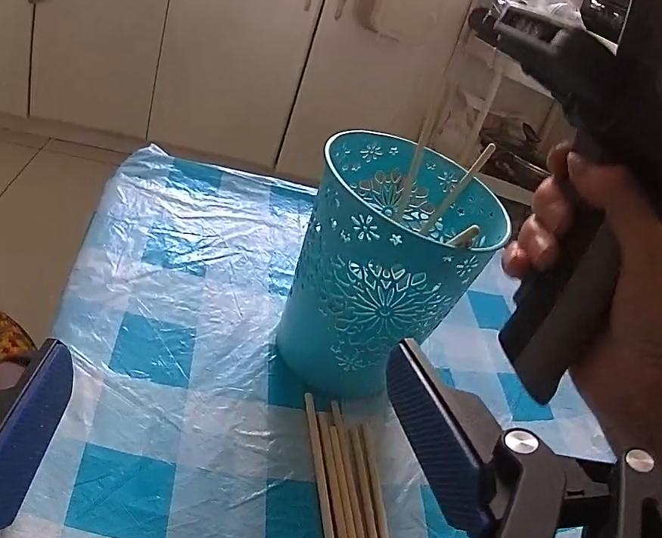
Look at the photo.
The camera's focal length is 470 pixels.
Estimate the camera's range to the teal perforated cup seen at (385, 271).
About 10.1 in.
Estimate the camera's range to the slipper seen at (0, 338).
About 22.6 in.
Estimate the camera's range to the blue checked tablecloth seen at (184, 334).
About 12.9 in.
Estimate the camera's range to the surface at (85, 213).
About 39.0 in.
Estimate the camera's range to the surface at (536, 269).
About 8.0 in.
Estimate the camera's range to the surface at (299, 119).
About 47.1 in.
